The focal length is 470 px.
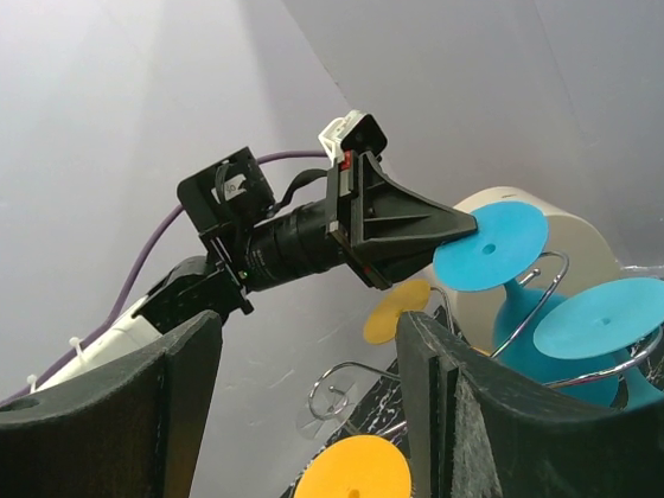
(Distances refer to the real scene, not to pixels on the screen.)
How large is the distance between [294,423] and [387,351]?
24.4 cm

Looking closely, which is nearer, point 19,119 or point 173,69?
point 19,119

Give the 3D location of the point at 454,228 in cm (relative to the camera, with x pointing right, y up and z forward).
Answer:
(8.3, 1.4, 31.6)

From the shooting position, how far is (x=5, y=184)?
680 mm

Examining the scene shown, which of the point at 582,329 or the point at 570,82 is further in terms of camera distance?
the point at 570,82

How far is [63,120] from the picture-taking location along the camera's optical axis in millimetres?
721

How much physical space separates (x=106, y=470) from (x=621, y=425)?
68 millimetres

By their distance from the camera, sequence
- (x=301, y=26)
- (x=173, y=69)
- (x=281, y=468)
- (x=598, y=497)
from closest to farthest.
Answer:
(x=598, y=497) → (x=173, y=69) → (x=281, y=468) → (x=301, y=26)

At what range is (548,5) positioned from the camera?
0.61 metres

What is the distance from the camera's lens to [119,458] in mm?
73

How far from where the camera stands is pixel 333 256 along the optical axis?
0.38 meters

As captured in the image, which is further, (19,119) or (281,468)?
(281,468)

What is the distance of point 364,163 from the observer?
0.38 m

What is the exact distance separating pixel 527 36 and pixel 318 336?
2.009 ft

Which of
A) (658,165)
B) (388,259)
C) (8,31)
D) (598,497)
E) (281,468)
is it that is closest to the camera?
(598,497)

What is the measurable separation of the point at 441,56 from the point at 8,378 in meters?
0.83

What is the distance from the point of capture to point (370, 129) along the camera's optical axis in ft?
1.36

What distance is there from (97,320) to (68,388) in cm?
72.7

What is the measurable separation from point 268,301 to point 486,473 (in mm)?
814

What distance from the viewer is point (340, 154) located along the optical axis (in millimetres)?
383

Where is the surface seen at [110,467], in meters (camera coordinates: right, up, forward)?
(-0.034, -0.033, 0.069)

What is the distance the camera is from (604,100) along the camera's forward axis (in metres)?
0.64

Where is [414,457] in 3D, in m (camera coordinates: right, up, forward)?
(0.022, -0.056, 0.122)
